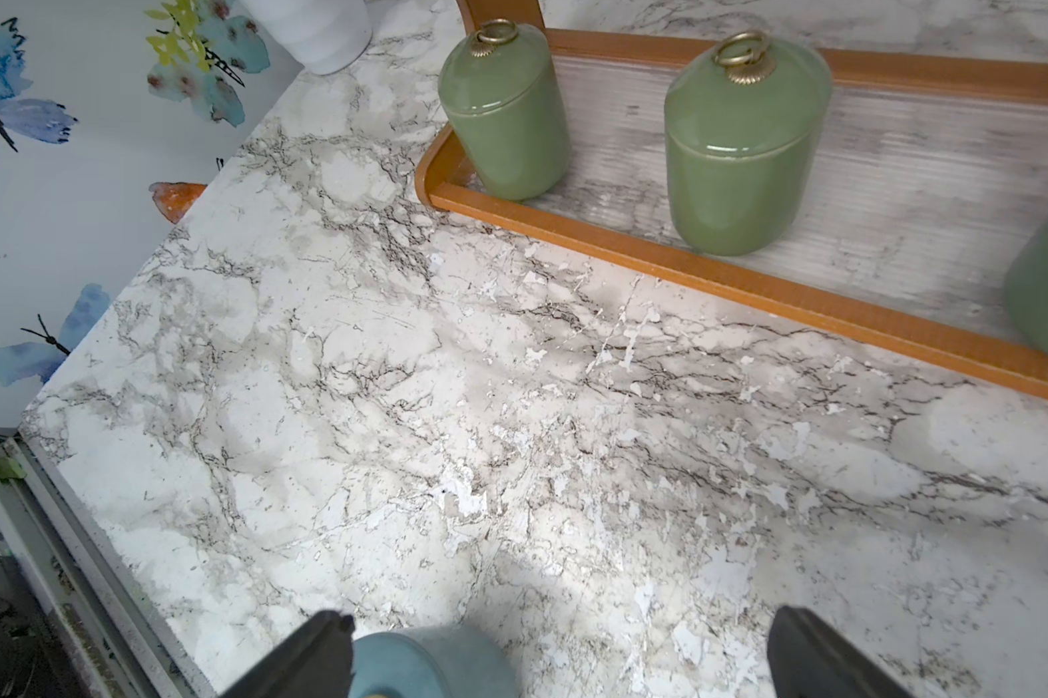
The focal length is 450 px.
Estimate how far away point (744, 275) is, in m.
0.255
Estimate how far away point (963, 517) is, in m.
0.204
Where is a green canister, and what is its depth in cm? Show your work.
Pixel: (748, 97)
Edges: (665, 123), (811, 164)
Size in the image = √((811 − 665)² + (164 − 123)²) = 152 px
True size ≈ 7.1 cm
Depth = focal length × true size / size in the image = 450 × 7.1 / 152 = 21.0 cm
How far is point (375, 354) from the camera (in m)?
0.341
